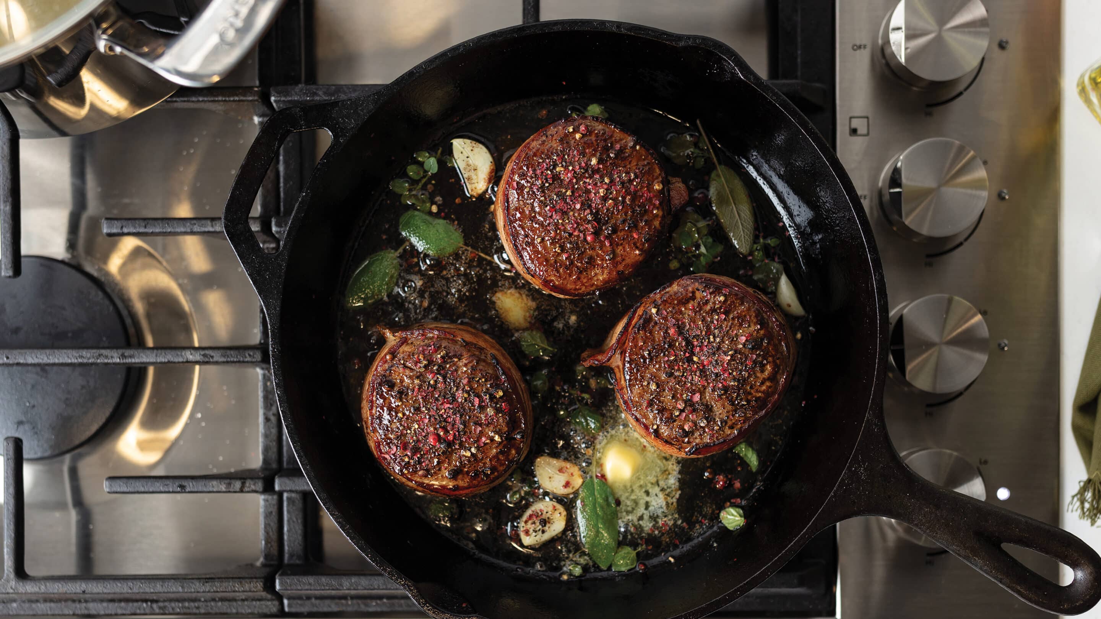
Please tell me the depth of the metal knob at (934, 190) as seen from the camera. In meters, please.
0.350 m
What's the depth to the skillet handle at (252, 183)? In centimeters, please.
34.1 cm
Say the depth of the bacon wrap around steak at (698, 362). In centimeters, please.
37.4 cm
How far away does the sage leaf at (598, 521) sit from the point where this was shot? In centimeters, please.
39.1 cm
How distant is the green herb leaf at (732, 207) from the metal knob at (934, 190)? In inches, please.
3.6 in
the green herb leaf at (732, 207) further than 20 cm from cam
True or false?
true
